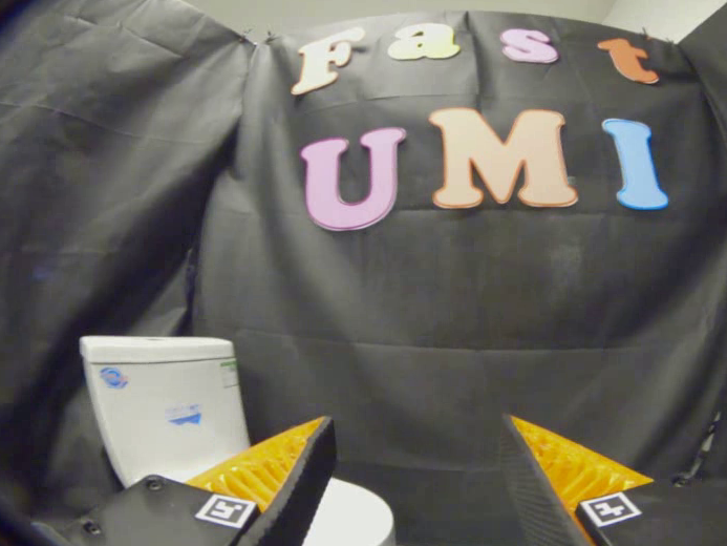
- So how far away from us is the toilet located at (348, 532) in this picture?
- 14.2 inches
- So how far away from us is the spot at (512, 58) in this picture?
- 29.1 inches
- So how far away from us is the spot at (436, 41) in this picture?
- 32.0 inches
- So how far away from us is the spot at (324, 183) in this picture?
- 34.4 inches
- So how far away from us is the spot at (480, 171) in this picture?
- 29.0 inches
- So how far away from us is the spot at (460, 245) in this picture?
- 29.5 inches
